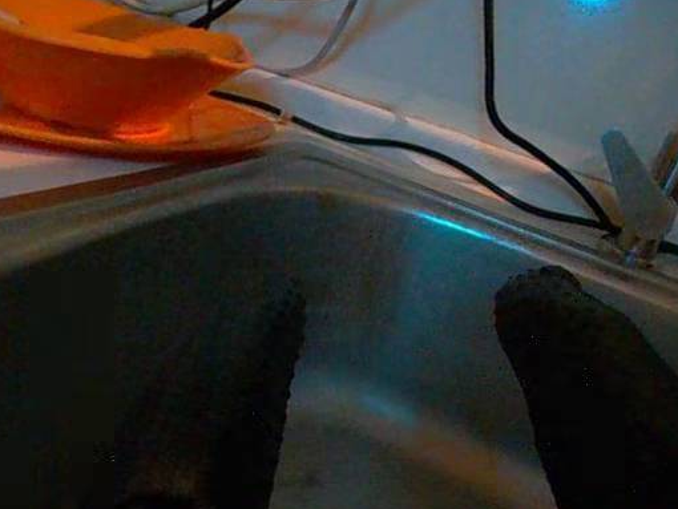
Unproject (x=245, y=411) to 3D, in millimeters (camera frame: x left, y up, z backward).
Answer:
(11, -19, -67)

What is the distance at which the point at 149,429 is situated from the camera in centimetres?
6.2

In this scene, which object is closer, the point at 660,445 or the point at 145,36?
the point at 660,445

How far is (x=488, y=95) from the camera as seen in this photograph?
0.35 metres

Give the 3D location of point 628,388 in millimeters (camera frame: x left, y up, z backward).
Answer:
(-37, -17, -66)

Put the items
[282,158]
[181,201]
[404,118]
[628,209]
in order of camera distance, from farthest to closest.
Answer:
[404,118] → [282,158] → [628,209] → [181,201]

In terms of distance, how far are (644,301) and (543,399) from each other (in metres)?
0.28

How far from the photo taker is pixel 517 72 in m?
0.38

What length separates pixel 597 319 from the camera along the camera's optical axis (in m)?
0.08

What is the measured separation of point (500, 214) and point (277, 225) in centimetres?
16.6

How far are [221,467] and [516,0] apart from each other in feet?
1.29

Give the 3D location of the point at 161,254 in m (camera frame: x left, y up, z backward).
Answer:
(0.085, 0.000, -0.261)

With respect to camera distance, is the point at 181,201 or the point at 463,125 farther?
the point at 463,125

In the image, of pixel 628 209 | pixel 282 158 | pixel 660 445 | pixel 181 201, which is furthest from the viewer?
pixel 282 158

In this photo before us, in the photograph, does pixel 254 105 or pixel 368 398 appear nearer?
pixel 368 398

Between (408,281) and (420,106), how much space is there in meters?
0.15

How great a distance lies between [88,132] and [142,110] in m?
0.03

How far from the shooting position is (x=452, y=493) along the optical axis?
1.186ft

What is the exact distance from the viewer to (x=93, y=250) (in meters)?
0.22

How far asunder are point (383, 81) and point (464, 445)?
28.9 centimetres

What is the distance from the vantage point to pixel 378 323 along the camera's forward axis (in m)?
0.38

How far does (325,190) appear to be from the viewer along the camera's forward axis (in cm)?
34.8

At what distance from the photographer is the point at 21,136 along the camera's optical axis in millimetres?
280
